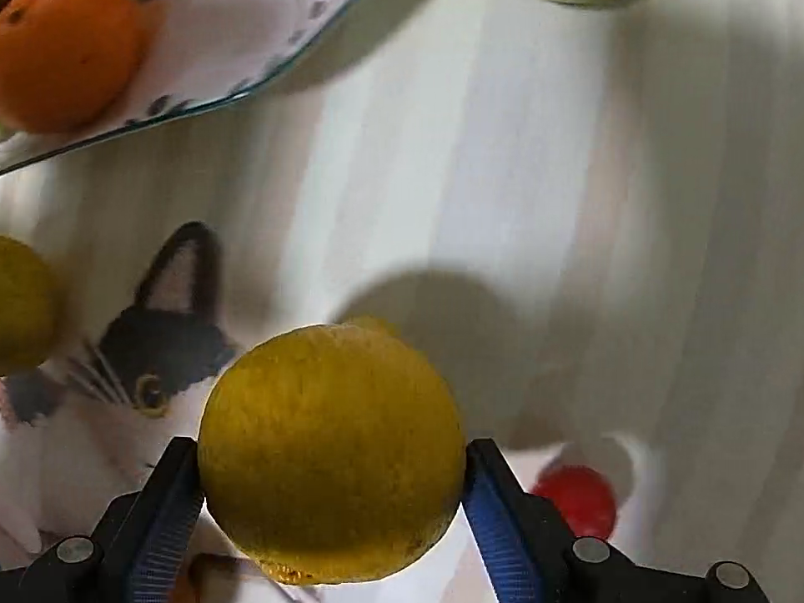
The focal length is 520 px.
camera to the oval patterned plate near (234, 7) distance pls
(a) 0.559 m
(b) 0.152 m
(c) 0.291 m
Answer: b
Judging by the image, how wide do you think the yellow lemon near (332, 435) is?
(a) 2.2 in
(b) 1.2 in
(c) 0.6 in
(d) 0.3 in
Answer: a
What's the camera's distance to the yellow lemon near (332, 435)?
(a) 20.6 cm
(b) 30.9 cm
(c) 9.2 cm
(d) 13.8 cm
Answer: c
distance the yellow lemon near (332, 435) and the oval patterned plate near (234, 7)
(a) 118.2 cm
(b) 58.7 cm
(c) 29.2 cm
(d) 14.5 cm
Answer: d
